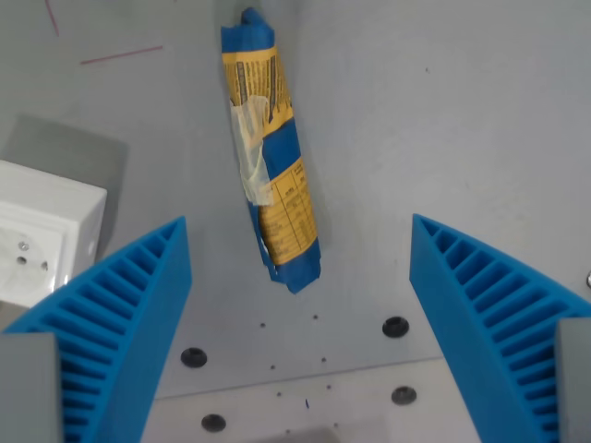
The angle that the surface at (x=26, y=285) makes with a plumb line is 83 deg.
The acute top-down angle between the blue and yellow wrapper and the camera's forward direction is 9 deg.
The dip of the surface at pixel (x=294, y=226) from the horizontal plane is 41 deg.
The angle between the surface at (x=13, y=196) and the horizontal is 87 deg.
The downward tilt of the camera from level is 65 deg.
